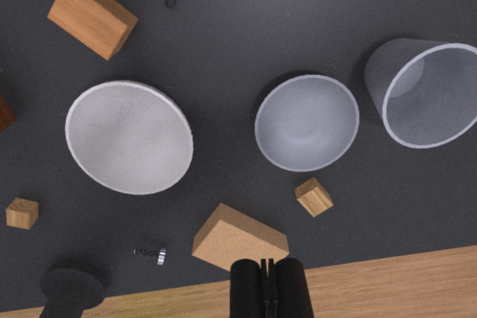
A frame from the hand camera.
left or right of the gripper, the bolt?
left
Give the horizontal offset in the image from the fingertips to the box at (237,239).
left: 0.5 inches
Horizontally speaking, is the block at (313,197) right of the tool tip? Reply YES or NO.
YES
Measure the gap from the fingertips to the cup.
about 11.7 inches
What is the distance that the fingertips are from the bowl at (129,137)?
about 11.5 inches
How far forward, along the gripper's axis, is the block at (92,18) from the tips of the jaws?
about 8.5 inches
Does the bowl at (307,123) lie closer than 7.3 inches to the tips of the claw? Reply YES or NO.
NO
